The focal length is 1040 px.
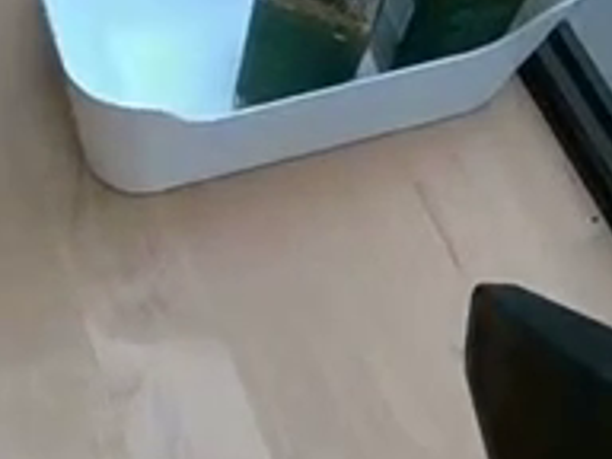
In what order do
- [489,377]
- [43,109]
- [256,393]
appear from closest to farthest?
[489,377]
[256,393]
[43,109]

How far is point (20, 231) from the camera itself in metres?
0.39

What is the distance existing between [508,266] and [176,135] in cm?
14.1

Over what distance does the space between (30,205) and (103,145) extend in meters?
0.05

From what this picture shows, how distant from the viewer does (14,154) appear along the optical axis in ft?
1.32

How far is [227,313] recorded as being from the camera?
1.282 feet

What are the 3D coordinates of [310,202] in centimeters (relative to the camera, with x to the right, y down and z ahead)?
(0.0, -1.1, 41.5)

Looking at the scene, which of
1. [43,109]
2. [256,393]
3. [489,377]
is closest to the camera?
[489,377]

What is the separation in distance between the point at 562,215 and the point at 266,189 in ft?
0.38

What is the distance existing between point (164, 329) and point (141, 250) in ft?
0.11

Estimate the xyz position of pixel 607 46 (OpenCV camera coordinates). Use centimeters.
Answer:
(40.8, -25.8, 153.7)

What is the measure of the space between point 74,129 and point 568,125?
0.649ft

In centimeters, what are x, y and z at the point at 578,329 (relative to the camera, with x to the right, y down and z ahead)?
(2.4, 0.9, 10.4)

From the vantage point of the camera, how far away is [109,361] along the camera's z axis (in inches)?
14.77

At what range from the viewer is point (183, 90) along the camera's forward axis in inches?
16.72

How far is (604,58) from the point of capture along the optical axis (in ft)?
4.99

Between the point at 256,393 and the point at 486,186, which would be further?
the point at 486,186

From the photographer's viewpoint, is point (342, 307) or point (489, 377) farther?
point (342, 307)

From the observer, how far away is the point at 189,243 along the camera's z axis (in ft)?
1.31

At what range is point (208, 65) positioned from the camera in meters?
0.43

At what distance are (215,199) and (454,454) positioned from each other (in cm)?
12.6

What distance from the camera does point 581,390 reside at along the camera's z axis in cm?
9.3

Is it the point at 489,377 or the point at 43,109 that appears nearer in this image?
the point at 489,377
